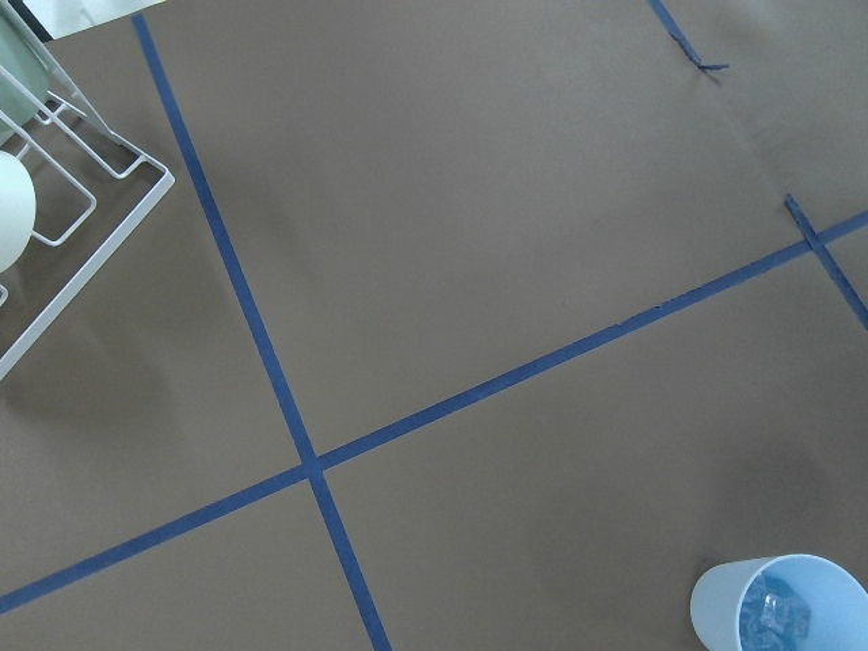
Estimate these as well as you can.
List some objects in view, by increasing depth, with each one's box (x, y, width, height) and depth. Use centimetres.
1. light blue cup: [690, 555, 178, 96]; 34.2 cm
2. white plate: [0, 152, 35, 119]; 35.3 cm
3. light blue cup: [0, 15, 49, 129]; 37.0 cm
4. white dish rack: [0, 0, 175, 380]; 47.7 cm

